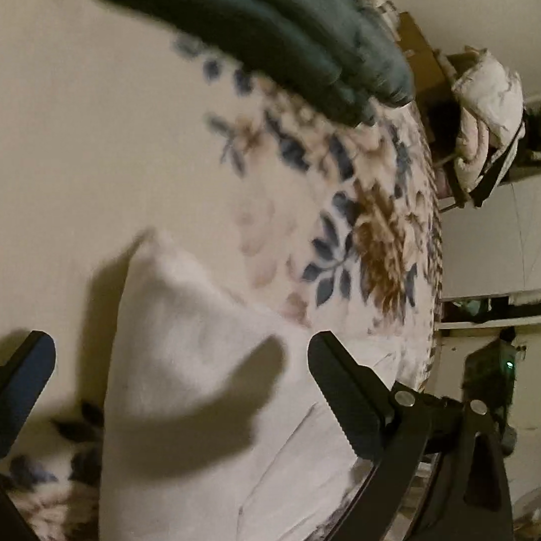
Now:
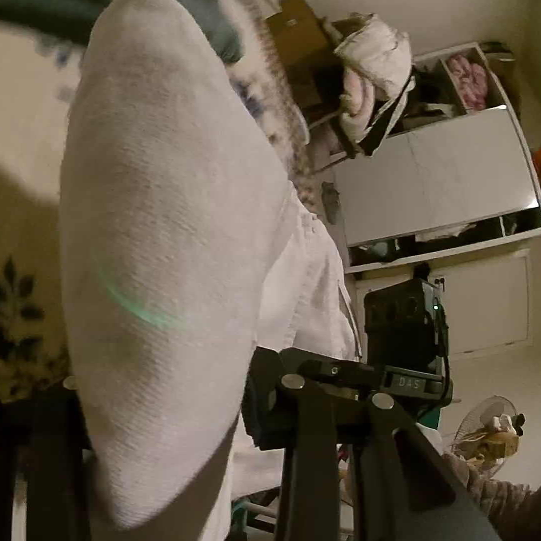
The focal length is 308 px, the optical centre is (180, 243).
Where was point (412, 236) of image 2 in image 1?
[506, 297]
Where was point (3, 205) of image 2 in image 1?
[115, 289]
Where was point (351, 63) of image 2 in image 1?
[468, 103]
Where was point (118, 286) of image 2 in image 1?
moved
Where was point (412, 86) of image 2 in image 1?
[523, 133]
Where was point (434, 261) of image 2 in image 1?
[521, 327]
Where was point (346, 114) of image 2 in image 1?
[461, 160]
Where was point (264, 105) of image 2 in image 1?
[412, 154]
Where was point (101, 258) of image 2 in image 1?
moved
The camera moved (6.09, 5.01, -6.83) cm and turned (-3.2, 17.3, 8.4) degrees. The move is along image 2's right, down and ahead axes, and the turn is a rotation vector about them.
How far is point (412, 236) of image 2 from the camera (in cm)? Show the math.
Match in image 1: (506, 297)
Lens distortion: too large to triangulate
Depth by eye ≈ 197.6 cm
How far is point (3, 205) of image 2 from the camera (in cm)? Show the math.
Match in image 1: (115, 289)
Lens distortion: too large to triangulate
Depth by eye ≈ 19.9 cm
